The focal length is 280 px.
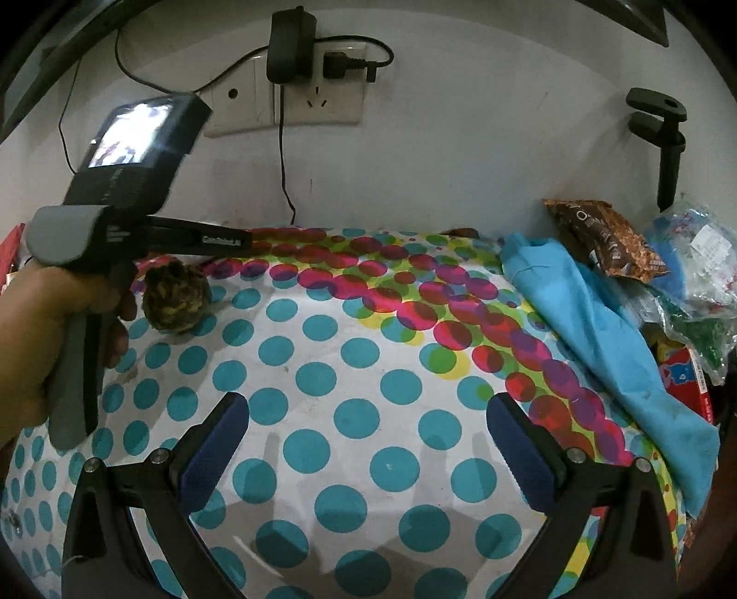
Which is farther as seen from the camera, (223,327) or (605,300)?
(605,300)

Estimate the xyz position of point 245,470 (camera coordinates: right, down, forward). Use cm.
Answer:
(-6.2, 8.1, 12.0)

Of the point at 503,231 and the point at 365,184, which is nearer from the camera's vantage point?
the point at 365,184

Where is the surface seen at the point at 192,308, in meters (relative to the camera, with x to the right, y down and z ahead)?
(-0.119, -0.003, 0.167)

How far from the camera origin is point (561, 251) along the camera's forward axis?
219mm

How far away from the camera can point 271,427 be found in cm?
14.0

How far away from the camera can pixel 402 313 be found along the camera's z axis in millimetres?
209

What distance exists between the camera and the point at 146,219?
4.16 inches

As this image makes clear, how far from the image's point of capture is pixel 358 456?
13.1cm

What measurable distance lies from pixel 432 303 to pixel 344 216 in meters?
0.151

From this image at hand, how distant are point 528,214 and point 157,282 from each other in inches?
14.48

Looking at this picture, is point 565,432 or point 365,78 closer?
point 565,432

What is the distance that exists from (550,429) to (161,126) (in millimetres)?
286

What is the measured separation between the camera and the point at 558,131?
20.8 cm

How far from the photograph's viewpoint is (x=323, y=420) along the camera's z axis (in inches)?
5.71

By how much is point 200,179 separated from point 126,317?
0.208 meters

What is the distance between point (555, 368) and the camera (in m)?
0.171

